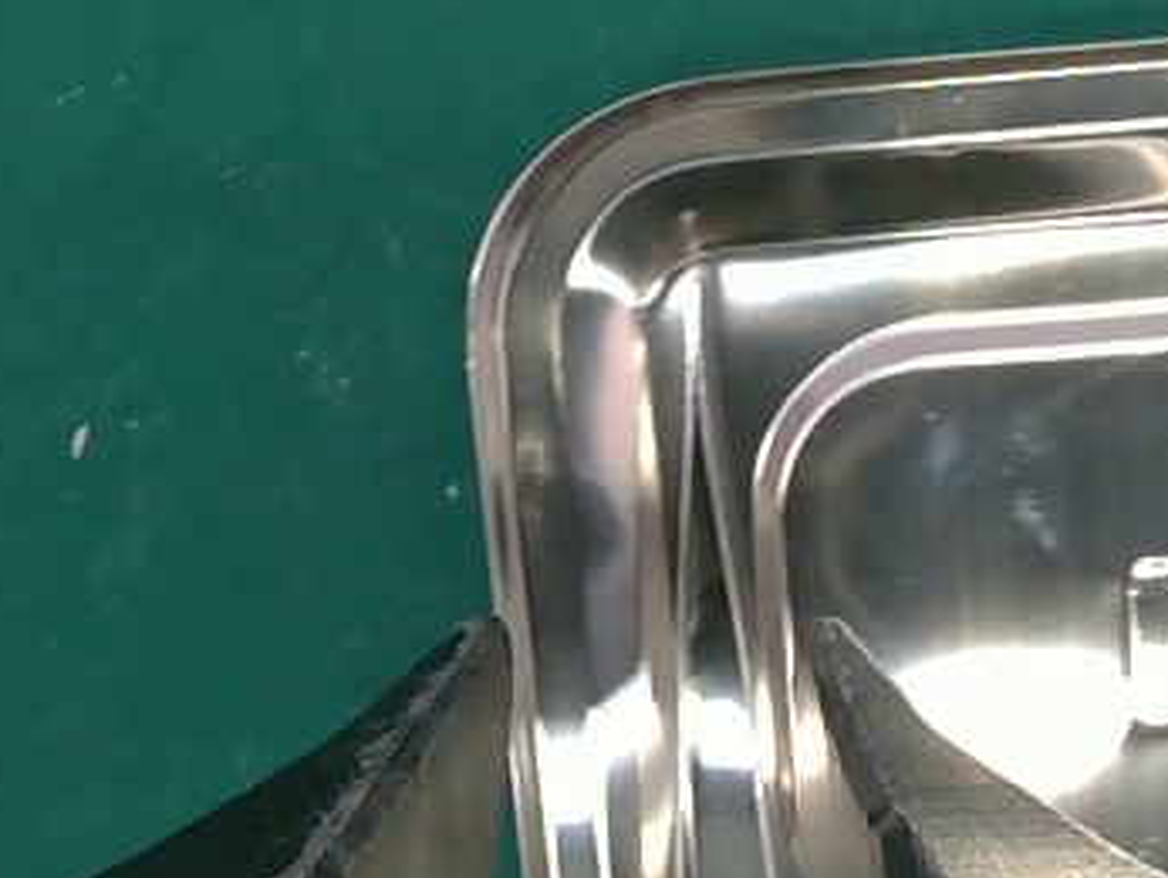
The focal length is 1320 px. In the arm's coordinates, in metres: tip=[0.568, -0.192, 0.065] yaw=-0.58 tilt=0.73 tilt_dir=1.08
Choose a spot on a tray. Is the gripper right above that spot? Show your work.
Tray: pixel (852, 346)
Spot straight below the gripper: (687, 556)
Gap right in the picture ≈ 0.023 m
Gap up in the picture ≈ 0.031 m
Picture right, in the arm's axes = (cos(yaw), sin(yaw)) = (cos(-0.58), sin(-0.58)) = (0.836, -0.548)
Picture up, in the arm's axes = (-sin(yaw), cos(yaw)) = (0.548, 0.836)
Move = gap right * picture right + gap up * picture up = 0.023 * (0.836, -0.548) + 0.031 * (0.548, 0.836) = (0.036, 0.013) m
New position = tip + move = (0.568, -0.192) + (0.036, 0.013) = (0.604, -0.179) m
Length of the move = sqrt(0.036^2 + 0.013^2) = 0.038 m
Lined up (within 0.02 m)? 0.038 >= 0.02, so no
